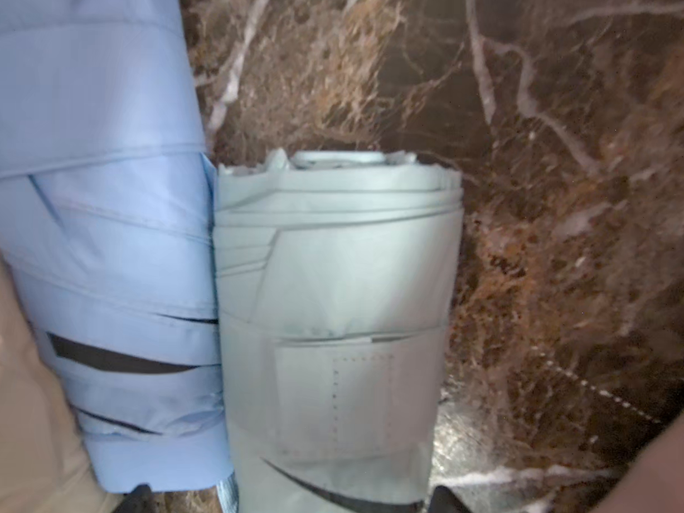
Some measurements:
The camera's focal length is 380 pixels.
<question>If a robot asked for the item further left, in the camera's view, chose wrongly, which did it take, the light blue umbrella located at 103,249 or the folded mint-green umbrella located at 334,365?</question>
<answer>The folded mint-green umbrella.</answer>
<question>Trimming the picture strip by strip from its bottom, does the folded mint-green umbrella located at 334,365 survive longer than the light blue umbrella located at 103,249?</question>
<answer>No.</answer>
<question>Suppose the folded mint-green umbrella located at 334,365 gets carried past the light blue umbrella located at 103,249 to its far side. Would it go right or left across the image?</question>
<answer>Left.</answer>
